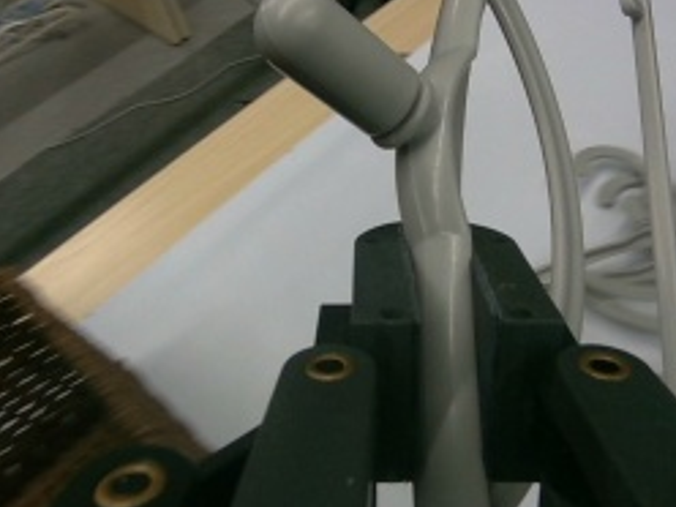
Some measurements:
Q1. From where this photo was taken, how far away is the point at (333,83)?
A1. Roughly 8.6 centimeters.

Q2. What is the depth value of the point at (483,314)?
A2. Roughly 8.3 centimeters.

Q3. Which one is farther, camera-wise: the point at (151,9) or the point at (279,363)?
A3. The point at (151,9).

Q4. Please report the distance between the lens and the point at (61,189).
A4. Roughly 146.3 centimeters.

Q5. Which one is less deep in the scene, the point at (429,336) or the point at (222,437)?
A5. The point at (429,336).

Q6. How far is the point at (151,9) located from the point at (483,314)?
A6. Roughly 181.8 centimeters.

